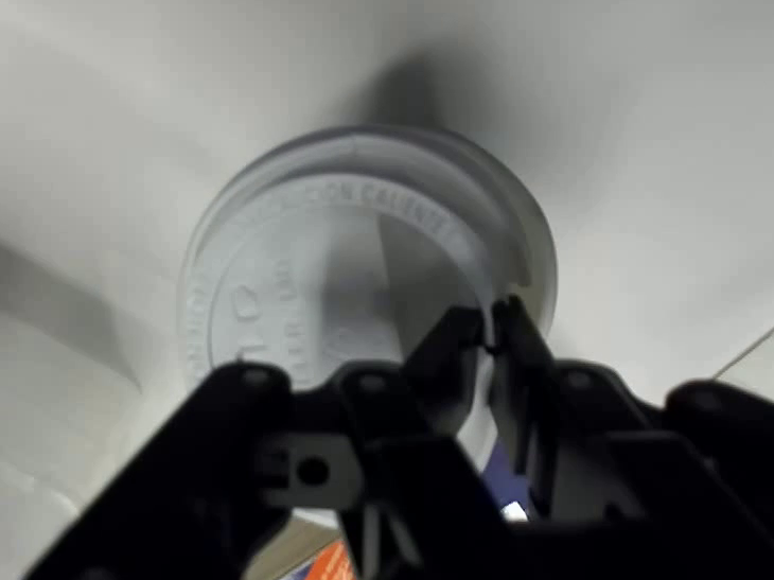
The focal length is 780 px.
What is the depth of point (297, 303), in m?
0.188
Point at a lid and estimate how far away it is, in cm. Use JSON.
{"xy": [301, 270], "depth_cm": 18.6}
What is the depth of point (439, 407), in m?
0.122
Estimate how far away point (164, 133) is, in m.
0.299
